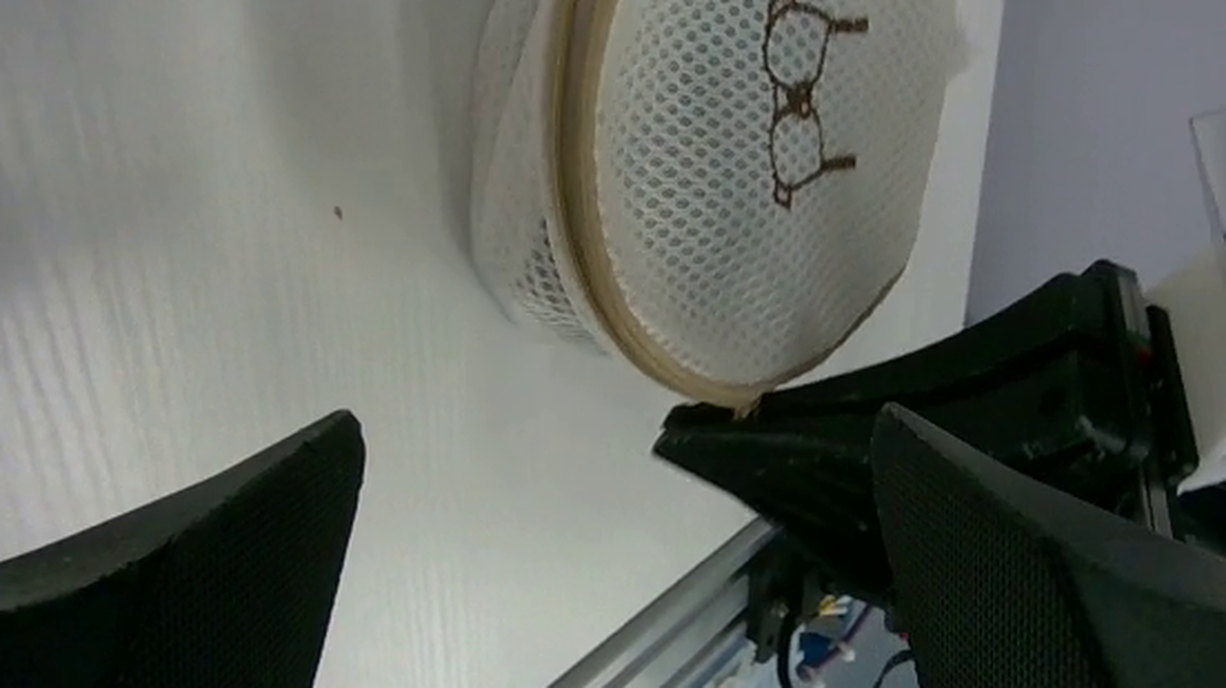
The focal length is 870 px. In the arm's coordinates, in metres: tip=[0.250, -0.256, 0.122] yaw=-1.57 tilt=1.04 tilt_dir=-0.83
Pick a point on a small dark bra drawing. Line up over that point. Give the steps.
Small dark bra drawing: at (796, 103)
Where the gripper would land: (256, 320)
Offset right in the picture ≈ 0.098 m
Offset up in the picture ≈ 0.052 m
Picture right, in the arm's axes = (cos(yaw), sin(yaw)) = (cos(-1.57), sin(-1.57)) = (0.001, -1.000)
Picture up, in the arm's axes = (-sin(yaw), cos(yaw)) = (1.000, 0.001)
Move = offset right × picture right + offset up × picture up = 0.098 × (0.001, -1.000) + 0.052 × (1.000, 0.001) = (0.052, -0.098) m
Target = tip + move = (0.250, -0.256) + (0.052, -0.098) = (0.302, -0.354) m
Distance to move = √(0.052² + (-0.098)²) = 0.111 m
Lined up to begin with (within 0.02 m)? 0.111 ≥ 0.02, so no
